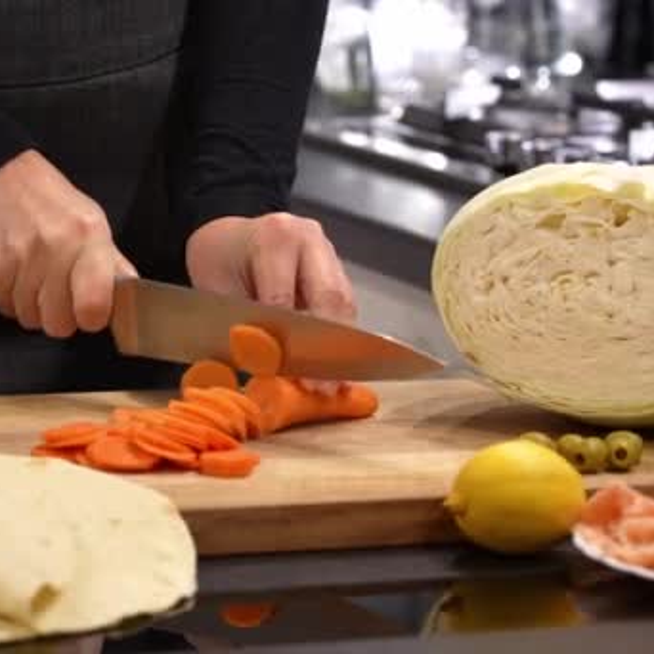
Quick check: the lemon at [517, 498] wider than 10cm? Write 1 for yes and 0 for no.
0
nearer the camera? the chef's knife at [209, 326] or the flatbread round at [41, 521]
the flatbread round
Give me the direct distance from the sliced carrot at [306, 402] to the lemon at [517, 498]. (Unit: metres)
0.256m
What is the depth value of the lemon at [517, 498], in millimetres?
1831mm
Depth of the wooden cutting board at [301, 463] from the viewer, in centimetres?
198.5cm
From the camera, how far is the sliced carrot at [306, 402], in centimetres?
205.8cm
